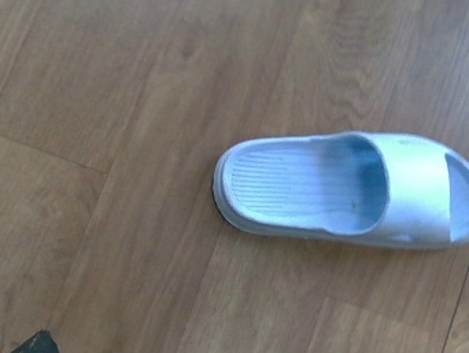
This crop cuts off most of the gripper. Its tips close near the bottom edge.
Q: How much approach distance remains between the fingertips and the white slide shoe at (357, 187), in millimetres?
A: 357 millimetres
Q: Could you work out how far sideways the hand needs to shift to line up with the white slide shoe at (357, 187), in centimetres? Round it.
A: right by 11 centimetres
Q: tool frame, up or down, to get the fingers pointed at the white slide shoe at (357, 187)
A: down
